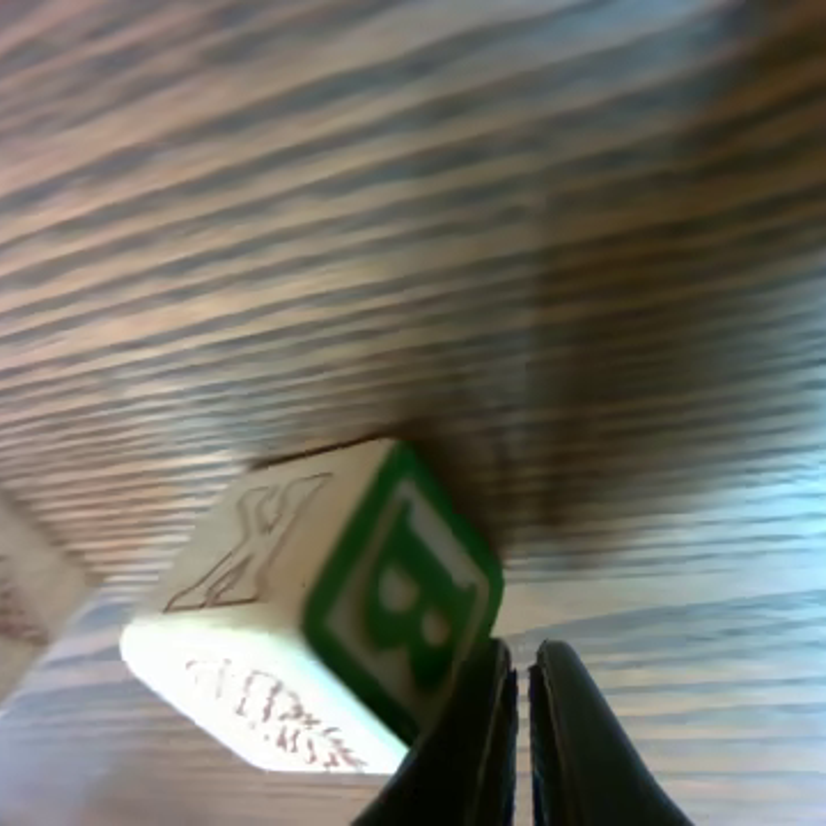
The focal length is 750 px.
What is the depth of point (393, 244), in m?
0.076
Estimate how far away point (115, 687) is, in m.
0.178
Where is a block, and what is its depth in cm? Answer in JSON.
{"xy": [313, 618], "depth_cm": 7.8}
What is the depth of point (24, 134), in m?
0.079
